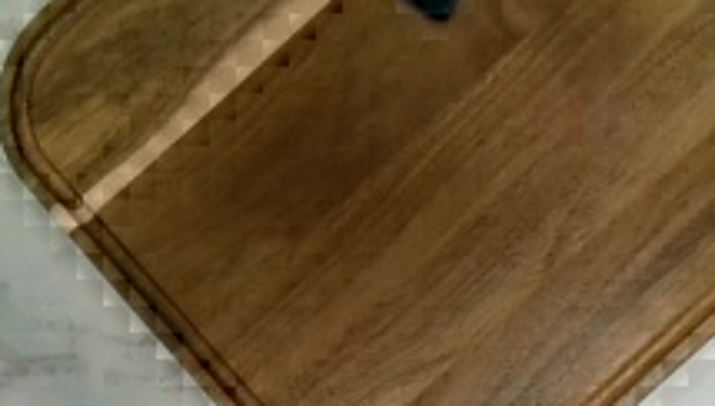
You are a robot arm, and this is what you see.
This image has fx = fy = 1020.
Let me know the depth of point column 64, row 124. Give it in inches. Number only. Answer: 18.9
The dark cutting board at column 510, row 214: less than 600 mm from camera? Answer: Yes
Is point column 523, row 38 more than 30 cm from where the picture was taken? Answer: Yes
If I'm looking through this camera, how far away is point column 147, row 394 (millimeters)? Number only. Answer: 468
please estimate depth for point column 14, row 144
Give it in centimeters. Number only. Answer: 48.5
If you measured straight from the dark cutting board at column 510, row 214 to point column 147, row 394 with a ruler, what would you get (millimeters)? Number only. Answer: 183
